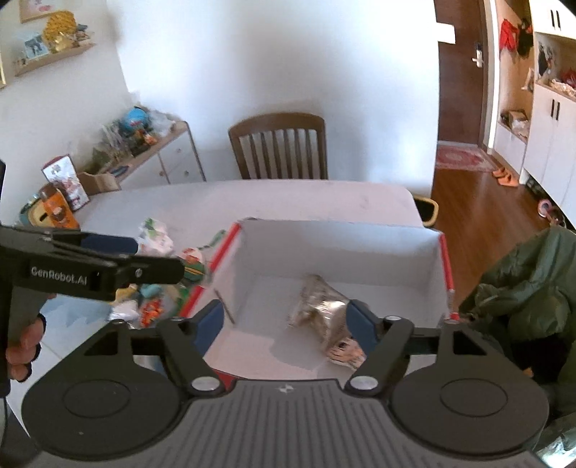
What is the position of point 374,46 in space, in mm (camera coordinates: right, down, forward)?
(387, -845, 901)

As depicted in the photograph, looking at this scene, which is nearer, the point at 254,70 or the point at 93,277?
the point at 93,277

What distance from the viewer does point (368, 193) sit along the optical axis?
1.906 ft

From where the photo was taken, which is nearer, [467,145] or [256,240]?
[256,240]

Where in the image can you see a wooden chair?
(279, 148)

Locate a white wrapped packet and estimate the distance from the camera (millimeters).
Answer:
(157, 234), 519 millimeters

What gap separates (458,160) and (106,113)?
2.847m

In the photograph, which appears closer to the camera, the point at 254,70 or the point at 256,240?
the point at 256,240

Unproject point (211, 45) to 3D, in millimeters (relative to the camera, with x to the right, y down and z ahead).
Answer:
(-363, -949, 1023)

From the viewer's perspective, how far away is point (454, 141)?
7.917 feet

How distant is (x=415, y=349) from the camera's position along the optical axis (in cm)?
8.1

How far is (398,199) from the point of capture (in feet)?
1.791

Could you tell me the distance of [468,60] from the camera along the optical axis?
5.868ft

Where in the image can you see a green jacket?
[522, 288]

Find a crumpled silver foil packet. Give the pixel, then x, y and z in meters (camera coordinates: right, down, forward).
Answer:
(319, 306), at (0.041, 0.080, 0.320)

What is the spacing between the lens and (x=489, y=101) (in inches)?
75.81

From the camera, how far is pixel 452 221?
5.154 ft

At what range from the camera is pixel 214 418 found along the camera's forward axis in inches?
1.72

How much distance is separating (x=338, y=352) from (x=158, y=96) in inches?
60.75

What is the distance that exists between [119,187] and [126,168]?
0.122 meters

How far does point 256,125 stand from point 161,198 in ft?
2.064

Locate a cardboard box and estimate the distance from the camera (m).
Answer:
(338, 229), 0.344 m
